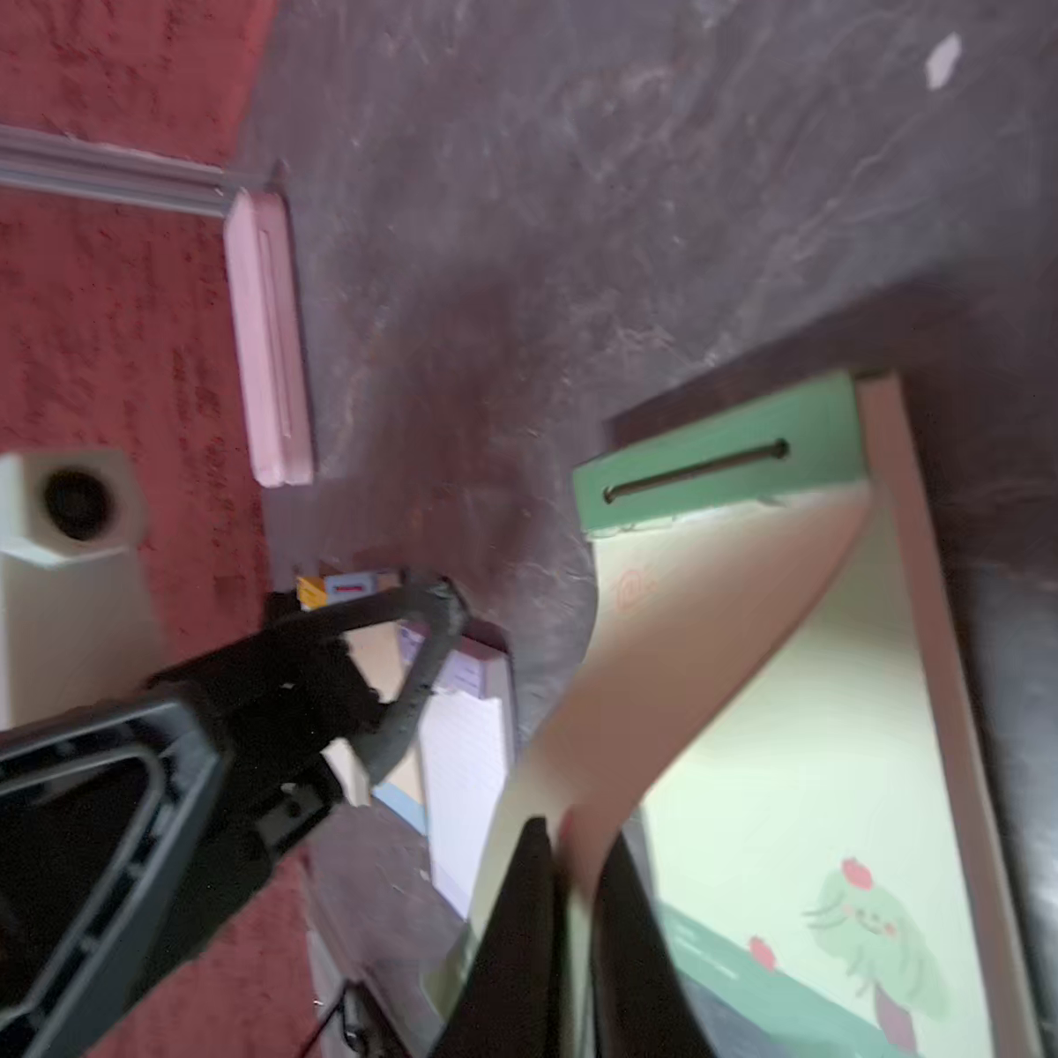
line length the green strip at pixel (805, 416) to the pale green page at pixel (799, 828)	3.6 in
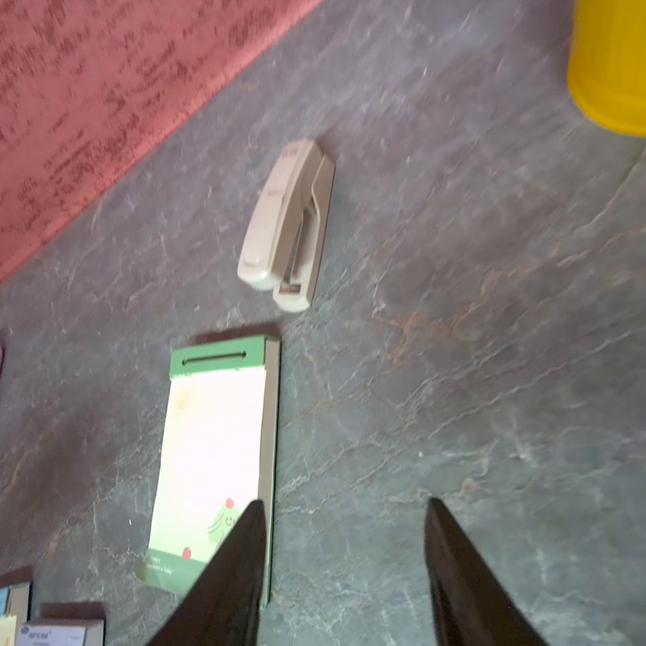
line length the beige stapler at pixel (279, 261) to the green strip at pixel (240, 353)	2.7 in
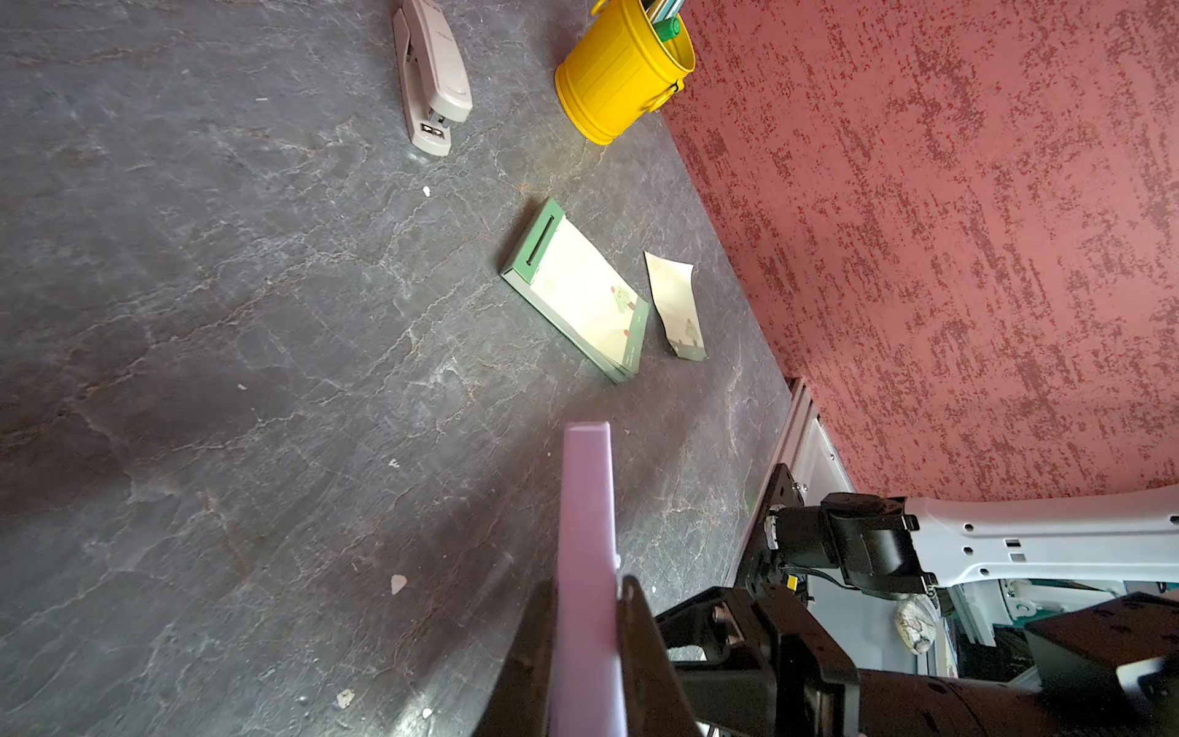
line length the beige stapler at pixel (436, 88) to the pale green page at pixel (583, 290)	6.9 in
